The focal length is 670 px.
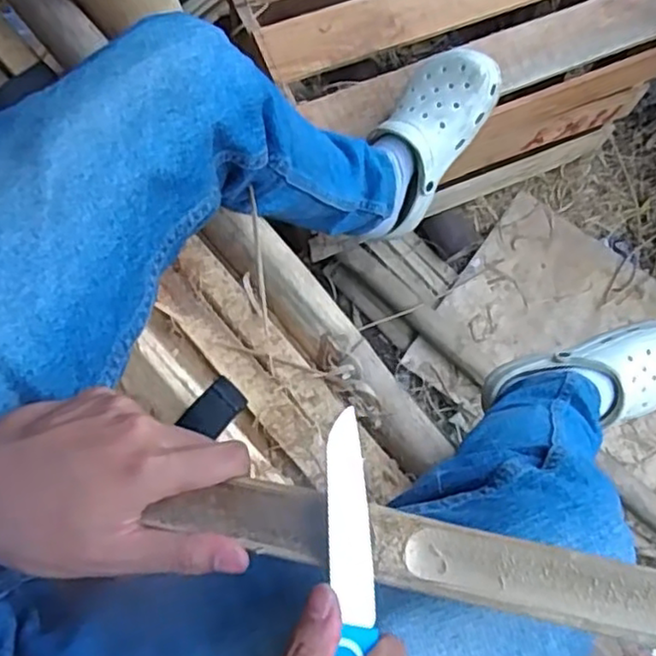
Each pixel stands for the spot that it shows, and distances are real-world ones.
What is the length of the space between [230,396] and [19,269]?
5.49 inches

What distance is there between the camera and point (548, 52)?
893 millimetres

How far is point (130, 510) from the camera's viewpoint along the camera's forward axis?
31.2cm

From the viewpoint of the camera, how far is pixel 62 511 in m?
0.305

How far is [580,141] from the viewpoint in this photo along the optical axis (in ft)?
3.703

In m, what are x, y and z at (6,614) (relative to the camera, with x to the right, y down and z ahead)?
(-0.157, 0.140, 0.353)

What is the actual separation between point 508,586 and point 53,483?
0.668 feet

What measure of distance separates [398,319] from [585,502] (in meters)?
0.832

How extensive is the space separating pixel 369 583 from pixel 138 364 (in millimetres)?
210

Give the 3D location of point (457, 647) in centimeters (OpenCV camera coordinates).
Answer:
(6.1, 14.9, 31.9)

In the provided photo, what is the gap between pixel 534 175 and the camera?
1.201 metres

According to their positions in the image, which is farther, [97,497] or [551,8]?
[551,8]

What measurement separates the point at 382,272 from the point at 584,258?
0.380m

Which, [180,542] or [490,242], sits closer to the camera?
[180,542]

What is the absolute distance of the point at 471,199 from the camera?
1.174 m

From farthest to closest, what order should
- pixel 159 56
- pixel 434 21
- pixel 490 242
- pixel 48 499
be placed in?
pixel 490 242 > pixel 434 21 > pixel 159 56 > pixel 48 499

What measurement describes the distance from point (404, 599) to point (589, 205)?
3.503ft

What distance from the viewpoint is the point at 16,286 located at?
360 mm

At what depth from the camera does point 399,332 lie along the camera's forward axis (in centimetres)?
119.1

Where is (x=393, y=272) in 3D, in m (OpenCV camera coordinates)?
(0.117, -0.100, 1.197)

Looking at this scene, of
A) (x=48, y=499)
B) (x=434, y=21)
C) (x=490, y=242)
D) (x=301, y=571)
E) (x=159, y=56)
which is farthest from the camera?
(x=490, y=242)

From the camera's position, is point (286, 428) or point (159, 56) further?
point (286, 428)

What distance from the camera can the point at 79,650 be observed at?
335 millimetres
